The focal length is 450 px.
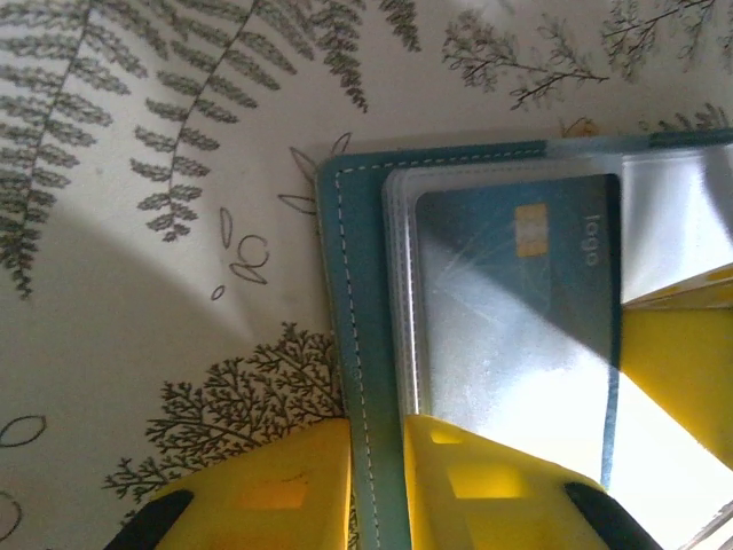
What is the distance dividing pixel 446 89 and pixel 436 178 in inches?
1.06

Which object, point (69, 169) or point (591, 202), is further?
point (591, 202)

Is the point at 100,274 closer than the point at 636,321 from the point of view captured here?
Yes

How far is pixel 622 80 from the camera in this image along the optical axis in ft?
0.431

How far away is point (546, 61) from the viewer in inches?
4.55

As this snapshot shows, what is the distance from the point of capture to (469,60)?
0.339 feet

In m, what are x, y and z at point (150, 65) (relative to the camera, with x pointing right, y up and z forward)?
(-0.036, 0.034, 0.072)

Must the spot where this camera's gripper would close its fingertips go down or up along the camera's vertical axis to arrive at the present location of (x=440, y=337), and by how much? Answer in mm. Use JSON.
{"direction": "up", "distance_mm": 21}

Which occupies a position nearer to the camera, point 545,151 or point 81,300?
point 81,300

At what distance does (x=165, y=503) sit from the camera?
2.40 inches

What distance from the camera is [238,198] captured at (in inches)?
3.18

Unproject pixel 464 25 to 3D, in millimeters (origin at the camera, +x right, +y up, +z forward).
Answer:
(22, 57, 102)

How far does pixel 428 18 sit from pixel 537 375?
8.5 centimetres

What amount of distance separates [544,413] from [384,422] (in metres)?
0.044

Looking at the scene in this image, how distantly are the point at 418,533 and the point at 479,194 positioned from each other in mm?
63

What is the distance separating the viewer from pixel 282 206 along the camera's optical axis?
0.085 m

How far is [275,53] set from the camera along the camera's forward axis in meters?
0.082

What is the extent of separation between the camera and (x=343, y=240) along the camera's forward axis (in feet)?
0.282

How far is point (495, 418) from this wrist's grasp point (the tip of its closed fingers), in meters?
0.029

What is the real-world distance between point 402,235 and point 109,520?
72mm

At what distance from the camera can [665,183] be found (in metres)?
0.130

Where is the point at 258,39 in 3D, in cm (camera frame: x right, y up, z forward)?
(-2.0, 4.3, 8.0)

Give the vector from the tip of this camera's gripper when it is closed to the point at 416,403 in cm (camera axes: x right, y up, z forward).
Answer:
(0.8, 0.7, 0.1)

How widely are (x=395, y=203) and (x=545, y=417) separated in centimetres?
6.8

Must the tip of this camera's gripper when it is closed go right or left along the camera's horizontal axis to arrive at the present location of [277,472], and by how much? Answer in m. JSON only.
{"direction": "left", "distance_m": 0.017}
